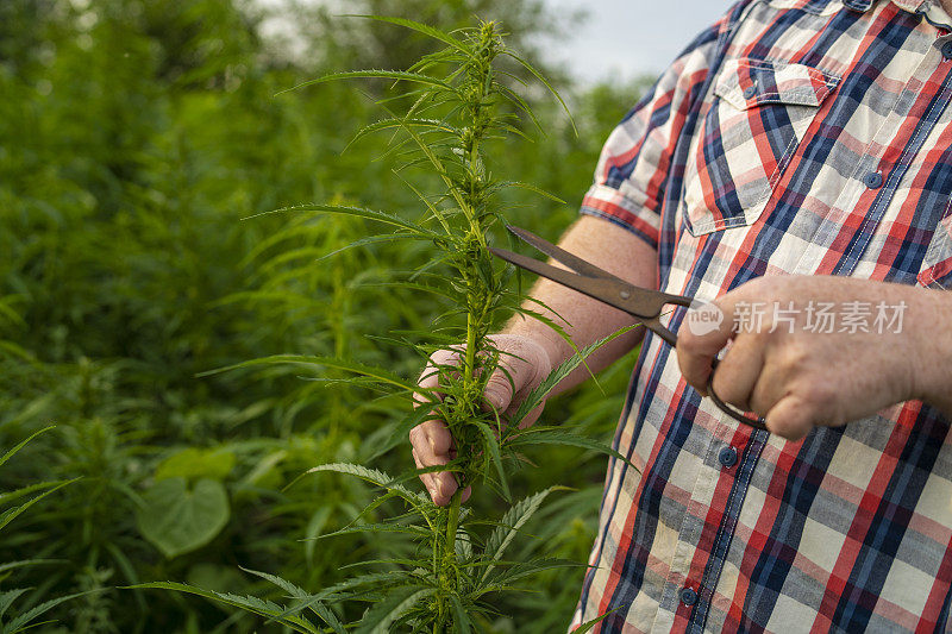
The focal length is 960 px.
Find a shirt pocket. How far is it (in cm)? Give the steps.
Location: (749, 139)
Opposite edges: (694, 234), (794, 63)
Span in pixels = sqrt((794 - 694)^2 + (234 - 63)^2) = 198 px
Real span ≈ 15.8 cm
Depth = focal length * real span / span in pixels = 960 * 15.8 / 198 = 76.6 cm
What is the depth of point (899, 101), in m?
0.710
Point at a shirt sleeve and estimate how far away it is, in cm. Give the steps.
Location: (652, 142)
Opposite edges: (612, 220), (743, 1)
Span in pixels = sqrt((743 - 612)^2 + (220 - 1)^2) = 255 px
Real span ≈ 22.5 cm
Depth = focal length * real span / span in pixels = 960 * 22.5 / 255 = 84.7 cm
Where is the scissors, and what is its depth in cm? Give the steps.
Location: (613, 296)
Opposite edges: (506, 227), (765, 425)
Span in pixels = sqrt((765 - 506)^2 + (425 - 227)^2) = 326 px
Real span ≈ 21.9 cm
Depth = focal length * real span / span in pixels = 960 * 21.9 / 326 = 64.5 cm
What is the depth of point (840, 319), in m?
0.576
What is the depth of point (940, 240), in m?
0.655
